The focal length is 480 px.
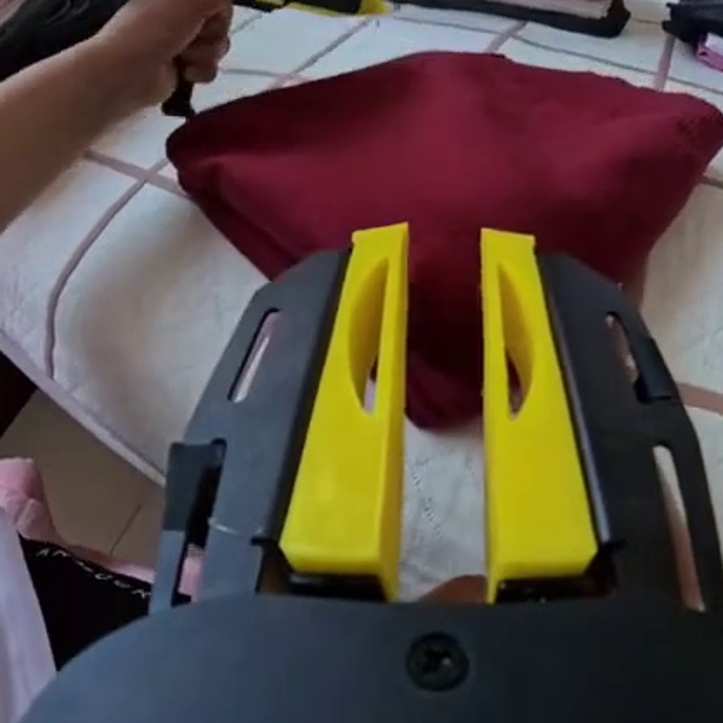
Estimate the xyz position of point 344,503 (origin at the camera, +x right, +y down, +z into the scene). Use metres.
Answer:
(-0.003, 0.021, 0.071)

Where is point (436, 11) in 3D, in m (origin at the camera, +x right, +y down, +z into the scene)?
(0.086, -0.478, 0.549)

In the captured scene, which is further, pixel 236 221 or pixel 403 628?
pixel 236 221

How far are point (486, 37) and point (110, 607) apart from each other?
660mm

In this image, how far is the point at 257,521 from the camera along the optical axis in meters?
0.070

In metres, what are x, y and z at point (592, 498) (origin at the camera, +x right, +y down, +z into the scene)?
(0.033, 0.021, 0.065)

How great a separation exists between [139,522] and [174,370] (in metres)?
0.771

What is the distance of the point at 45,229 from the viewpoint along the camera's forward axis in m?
0.396

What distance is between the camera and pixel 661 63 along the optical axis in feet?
1.381

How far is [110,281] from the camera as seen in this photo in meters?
0.346

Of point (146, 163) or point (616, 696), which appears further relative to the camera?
point (146, 163)

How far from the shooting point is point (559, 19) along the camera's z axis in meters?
0.480

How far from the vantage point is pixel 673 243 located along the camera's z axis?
27.0cm

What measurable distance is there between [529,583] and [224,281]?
0.959 feet

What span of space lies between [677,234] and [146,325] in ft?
1.215

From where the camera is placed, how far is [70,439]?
1053mm

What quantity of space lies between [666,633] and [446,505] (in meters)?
0.192

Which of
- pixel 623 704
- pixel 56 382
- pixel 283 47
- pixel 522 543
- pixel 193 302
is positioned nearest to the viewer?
pixel 623 704

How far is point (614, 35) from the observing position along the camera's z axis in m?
0.467

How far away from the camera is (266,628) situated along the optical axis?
0.054 metres

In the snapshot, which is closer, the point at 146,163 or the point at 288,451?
the point at 288,451

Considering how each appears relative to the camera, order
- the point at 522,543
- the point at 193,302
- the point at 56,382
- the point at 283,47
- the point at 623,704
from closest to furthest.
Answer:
the point at 623,704, the point at 522,543, the point at 193,302, the point at 56,382, the point at 283,47

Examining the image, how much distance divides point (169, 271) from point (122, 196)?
0.118m
